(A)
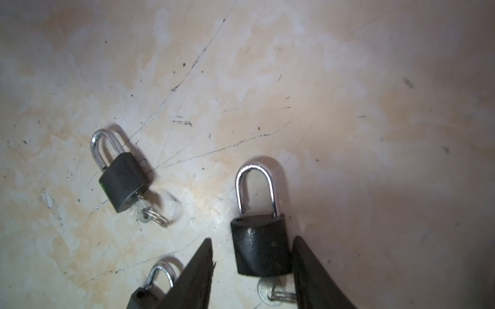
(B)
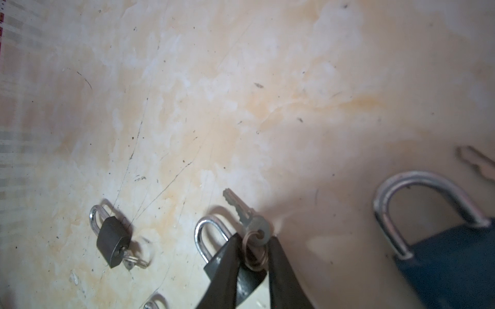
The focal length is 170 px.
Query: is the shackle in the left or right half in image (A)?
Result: Left.
